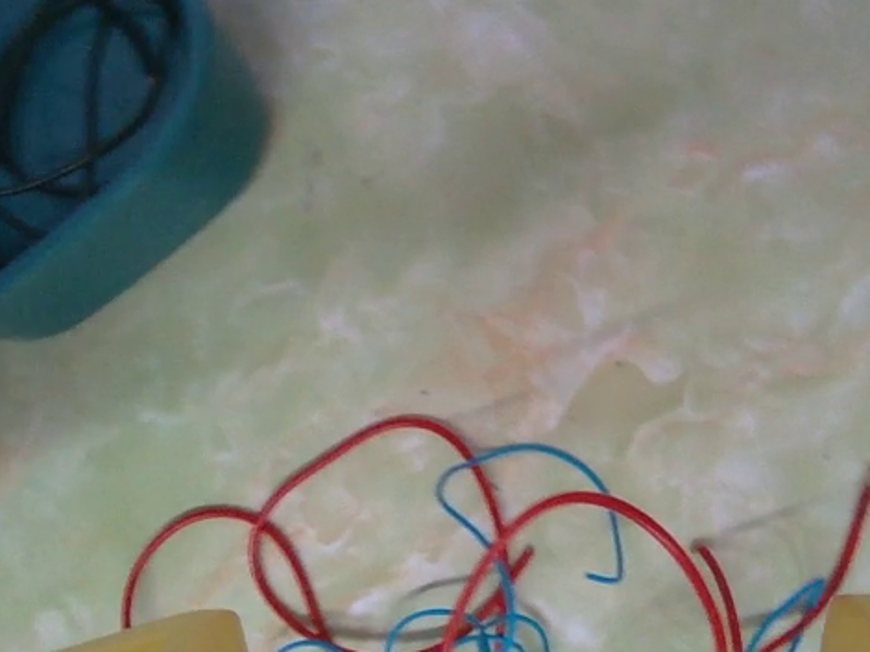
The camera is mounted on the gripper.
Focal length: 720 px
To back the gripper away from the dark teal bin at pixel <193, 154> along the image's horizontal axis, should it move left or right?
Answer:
right
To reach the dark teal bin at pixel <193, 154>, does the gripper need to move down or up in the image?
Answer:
up
